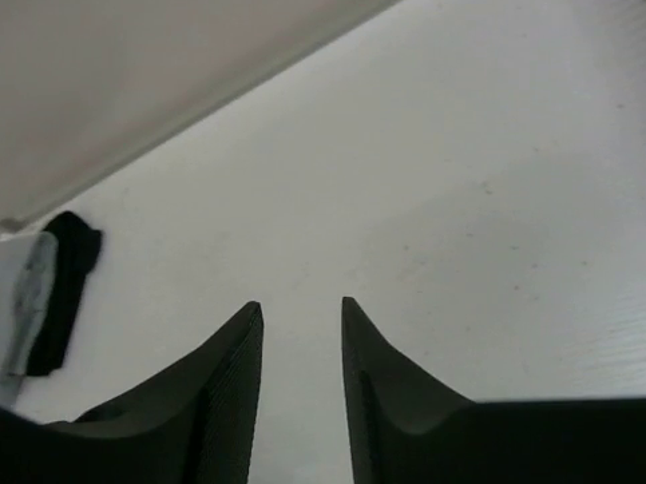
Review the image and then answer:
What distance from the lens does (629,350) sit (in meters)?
0.311

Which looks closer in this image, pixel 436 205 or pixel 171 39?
pixel 436 205

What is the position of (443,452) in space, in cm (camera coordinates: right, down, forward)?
(0.9, 1.6, 3.9)

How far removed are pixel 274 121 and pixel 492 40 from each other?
24.0cm

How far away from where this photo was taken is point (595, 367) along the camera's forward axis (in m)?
0.318

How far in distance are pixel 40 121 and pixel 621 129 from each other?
2.214 ft

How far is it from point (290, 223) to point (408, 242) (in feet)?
0.430

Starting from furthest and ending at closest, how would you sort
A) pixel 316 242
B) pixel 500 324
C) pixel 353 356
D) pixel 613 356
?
pixel 316 242 → pixel 500 324 → pixel 613 356 → pixel 353 356

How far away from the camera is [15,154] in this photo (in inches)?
29.59

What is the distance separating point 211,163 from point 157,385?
0.552 m

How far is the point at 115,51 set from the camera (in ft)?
1.962

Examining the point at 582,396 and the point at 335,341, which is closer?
the point at 582,396

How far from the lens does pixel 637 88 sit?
365 millimetres

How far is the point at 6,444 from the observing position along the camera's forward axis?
35 mm

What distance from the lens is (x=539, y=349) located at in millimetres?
340

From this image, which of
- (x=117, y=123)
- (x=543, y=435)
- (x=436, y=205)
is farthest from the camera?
(x=117, y=123)

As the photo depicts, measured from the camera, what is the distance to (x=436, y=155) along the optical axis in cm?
44.0

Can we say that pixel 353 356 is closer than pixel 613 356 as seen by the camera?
Yes

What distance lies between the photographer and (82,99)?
66.2cm

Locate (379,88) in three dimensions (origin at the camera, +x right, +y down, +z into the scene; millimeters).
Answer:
(54, -147, 506)

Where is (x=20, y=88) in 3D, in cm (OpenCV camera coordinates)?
(-37.3, -18.9, 63.9)

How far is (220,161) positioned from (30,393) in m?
0.390

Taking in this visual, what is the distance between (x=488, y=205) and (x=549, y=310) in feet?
0.304
